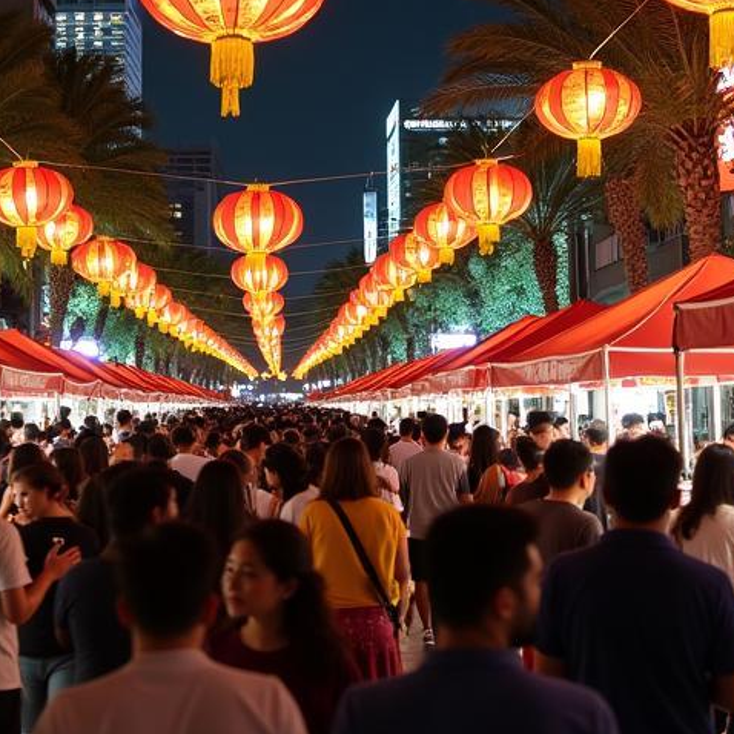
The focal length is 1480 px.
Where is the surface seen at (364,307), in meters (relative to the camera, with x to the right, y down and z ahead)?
(-0.08, -1.64, 41.03)

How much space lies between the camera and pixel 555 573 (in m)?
4.45

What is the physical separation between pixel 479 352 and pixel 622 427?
7.78ft

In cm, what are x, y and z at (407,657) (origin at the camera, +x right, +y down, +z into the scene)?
(33, 242, 1266)

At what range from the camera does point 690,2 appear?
1078 centimetres

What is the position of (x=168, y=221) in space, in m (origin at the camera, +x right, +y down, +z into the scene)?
(-5.41, -3.95, 39.92)

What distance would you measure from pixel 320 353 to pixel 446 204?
5716 centimetres

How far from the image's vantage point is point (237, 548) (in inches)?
179

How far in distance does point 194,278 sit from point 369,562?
228 ft

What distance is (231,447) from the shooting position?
15.5 metres

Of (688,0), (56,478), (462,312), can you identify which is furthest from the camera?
(462,312)

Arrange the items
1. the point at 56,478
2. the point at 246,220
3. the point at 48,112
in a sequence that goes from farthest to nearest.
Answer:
the point at 48,112 → the point at 246,220 → the point at 56,478

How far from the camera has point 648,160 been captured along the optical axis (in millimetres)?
25414

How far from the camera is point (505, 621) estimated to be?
9.85 ft

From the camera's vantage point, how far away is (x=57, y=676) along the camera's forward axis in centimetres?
674

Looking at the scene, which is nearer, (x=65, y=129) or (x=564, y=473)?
(x=564, y=473)

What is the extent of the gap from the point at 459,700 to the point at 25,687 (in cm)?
464

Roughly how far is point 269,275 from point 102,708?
21927 mm

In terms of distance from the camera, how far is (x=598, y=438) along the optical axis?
44.1 ft

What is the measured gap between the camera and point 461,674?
2854 millimetres

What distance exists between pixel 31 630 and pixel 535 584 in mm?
4187

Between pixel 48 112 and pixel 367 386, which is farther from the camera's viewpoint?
pixel 367 386
